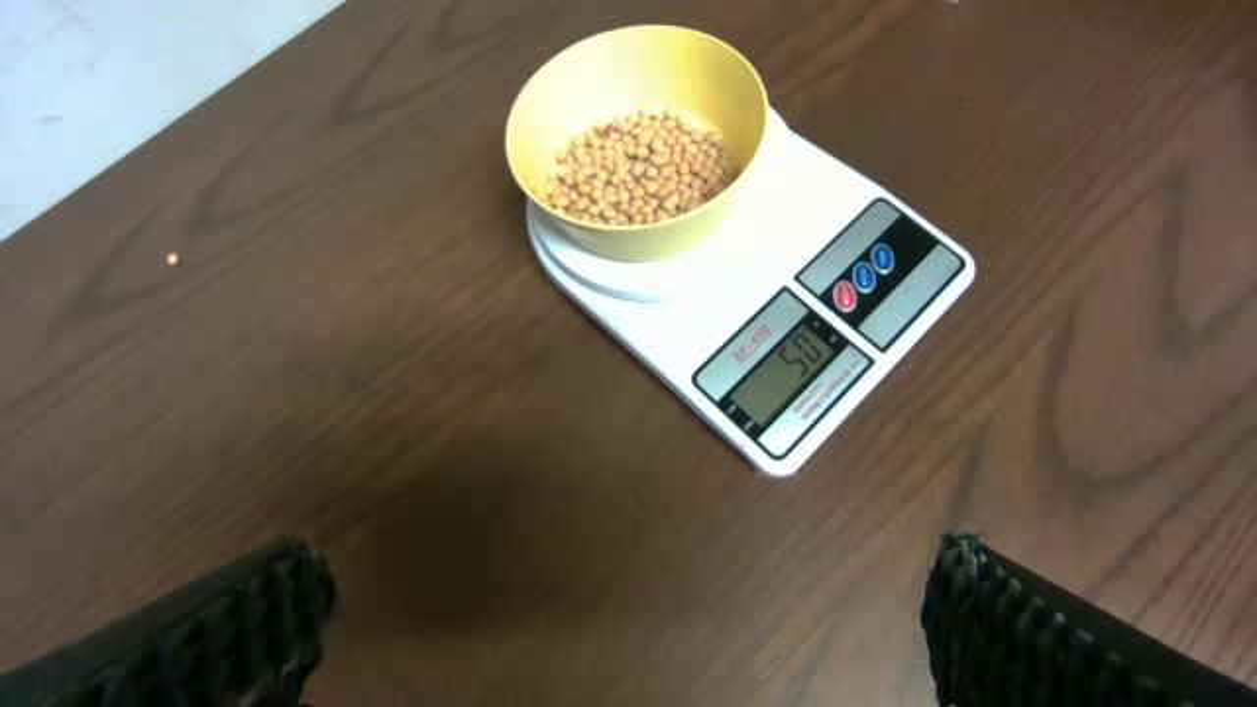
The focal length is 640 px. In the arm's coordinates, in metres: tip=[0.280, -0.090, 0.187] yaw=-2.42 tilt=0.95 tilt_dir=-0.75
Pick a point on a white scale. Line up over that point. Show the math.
White scale: at (774, 317)
Where the gripper would land: (692, 649)
Error right in the picture ≈ 0.045 m
Error up in the picture ≈ 0.142 m
Picture right, in the arm's axes = (cos(yaw), sin(yaw)) = (cos(-2.42), sin(-2.42)) = (-0.751, -0.661)
Picture up, in the arm's axes = (-sin(yaw), cos(yaw)) = (0.661, -0.751)
Move = error right * picture right + error up * picture up = 0.045 * (-0.751, -0.661) + 0.142 * (0.661, -0.751) = (0.060, -0.136) m
New position = tip + move = (0.280, -0.090) + (0.060, -0.136) = (0.340, -0.226) m
Length of the move = sqrt(0.060^2 + (-0.136)^2) = 0.149 m
Lined up to begin with (within 0.02 m)? 0.149 >= 0.02, so no
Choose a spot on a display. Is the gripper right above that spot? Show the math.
Display: at (800, 356)
Where the gripper would land: (692, 649)
Error right in the picture ≈ 0.055 m
Error up in the picture ≈ 0.123 m
Picture right, in the arm's axes = (cos(yaw), sin(yaw)) = (cos(-2.42), sin(-2.42)) = (-0.751, -0.661)
Picture up, in the arm's axes = (-sin(yaw), cos(yaw)) = (0.661, -0.751)
Move = error right * picture right + error up * picture up = 0.055 * (-0.751, -0.661) + 0.123 * (0.661, -0.751) = (0.040, -0.129) m
New position = tip + move = (0.280, -0.090) + (0.040, -0.129) = (0.320, -0.219) m
Length of the move = sqrt(0.040^2 + (-0.129)^2) = 0.135 m
Lined up (within 0.02 m)? 0.135 >= 0.02, so no
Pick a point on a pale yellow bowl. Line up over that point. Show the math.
Pale yellow bowl: at (639, 67)
Where the gripper would land: (692, 649)
Error right in the picture ≈ -0.013 m
Error up in the picture ≈ 0.263 m
Picture right, in the arm's axes = (cos(yaw), sin(yaw)) = (cos(-2.42), sin(-2.42)) = (-0.751, -0.661)
Picture up, in the arm's axes = (-sin(yaw), cos(yaw)) = (0.661, -0.751)
Move = error right * picture right + error up * picture up = -0.013 * (-0.751, -0.661) + 0.263 * (0.661, -0.751) = (0.184, -0.189) m
New position = tip + move = (0.280, -0.090) + (0.184, -0.189) = (0.464, -0.279) m
Length of the move = sqrt(0.184^2 + (-0.189)^2) = 0.264 m
Lined up to begin with (within 0.02 m)? 0.264 >= 0.02, so no
